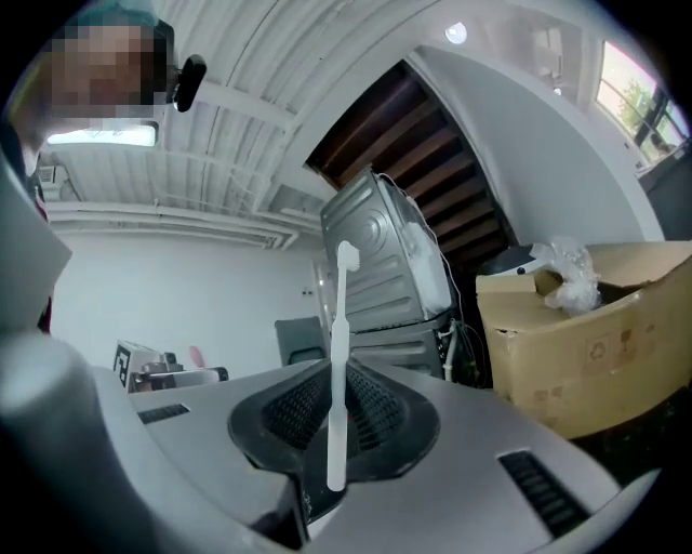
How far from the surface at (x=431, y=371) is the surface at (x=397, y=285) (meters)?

approx. 0.371 meters

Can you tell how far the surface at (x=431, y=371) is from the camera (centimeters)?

approx. 52.8 centimeters

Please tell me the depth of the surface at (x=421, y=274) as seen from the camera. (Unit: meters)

approx. 0.635 meters

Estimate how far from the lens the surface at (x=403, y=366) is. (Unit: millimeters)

approx. 614 millimeters

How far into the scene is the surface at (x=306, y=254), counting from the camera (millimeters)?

approx. 2734 millimeters

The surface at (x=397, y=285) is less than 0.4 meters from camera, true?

no

